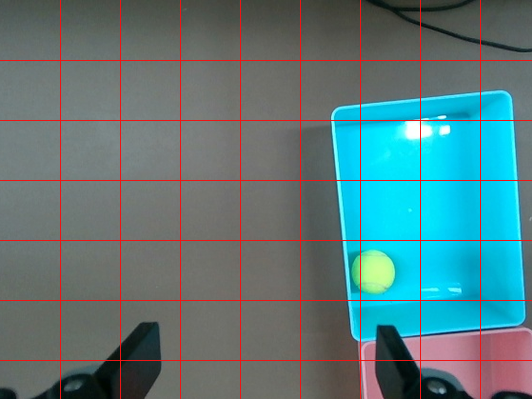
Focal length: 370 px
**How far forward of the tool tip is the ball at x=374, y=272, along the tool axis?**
0.37 metres

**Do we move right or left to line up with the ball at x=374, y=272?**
right

